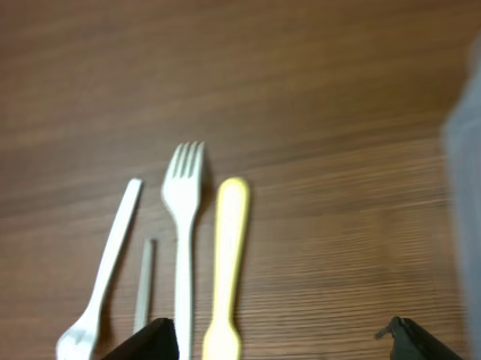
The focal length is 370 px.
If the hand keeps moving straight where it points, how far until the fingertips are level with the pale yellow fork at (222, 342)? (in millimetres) 123 mm
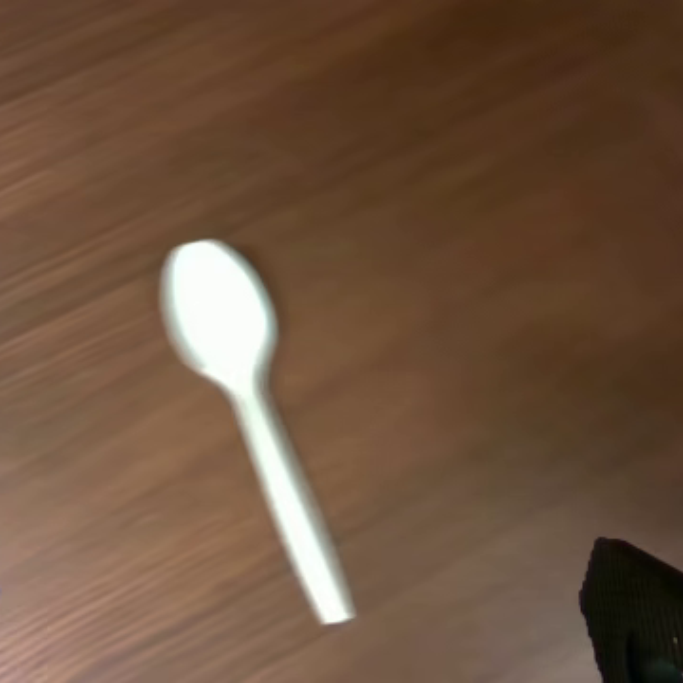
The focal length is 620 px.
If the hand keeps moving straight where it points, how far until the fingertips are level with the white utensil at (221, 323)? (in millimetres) 170 mm
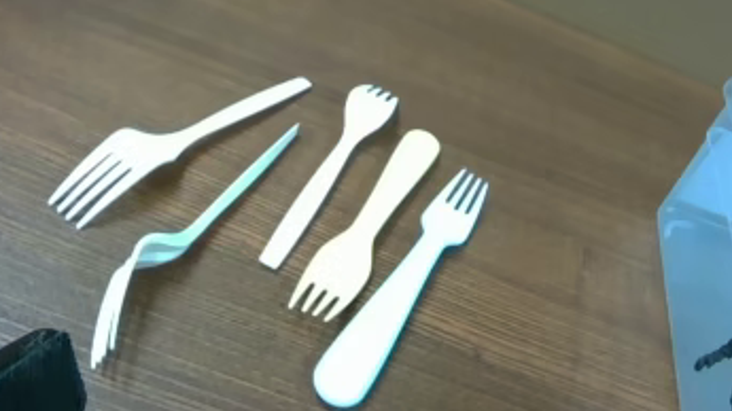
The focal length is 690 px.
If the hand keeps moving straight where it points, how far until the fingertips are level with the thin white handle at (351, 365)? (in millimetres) 134 mm
